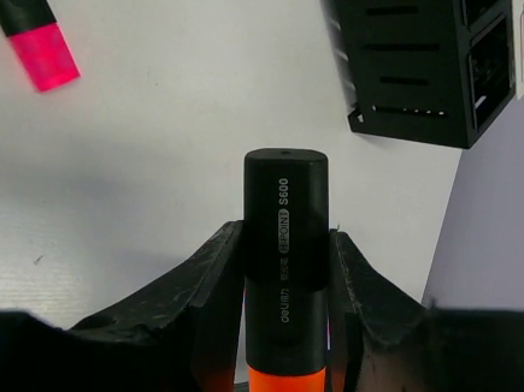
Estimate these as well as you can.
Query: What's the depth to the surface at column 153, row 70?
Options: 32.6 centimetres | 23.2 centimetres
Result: 32.6 centimetres
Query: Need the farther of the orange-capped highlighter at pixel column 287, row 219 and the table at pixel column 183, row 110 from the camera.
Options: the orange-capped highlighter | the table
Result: the table
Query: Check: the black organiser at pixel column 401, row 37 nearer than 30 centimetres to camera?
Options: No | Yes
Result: No
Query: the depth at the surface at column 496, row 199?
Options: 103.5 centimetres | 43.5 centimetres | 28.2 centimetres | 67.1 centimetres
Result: 67.1 centimetres
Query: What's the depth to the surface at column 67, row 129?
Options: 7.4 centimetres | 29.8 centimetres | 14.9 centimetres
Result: 29.8 centimetres
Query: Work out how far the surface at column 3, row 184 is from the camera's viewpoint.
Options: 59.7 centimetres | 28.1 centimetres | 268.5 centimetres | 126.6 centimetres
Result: 28.1 centimetres
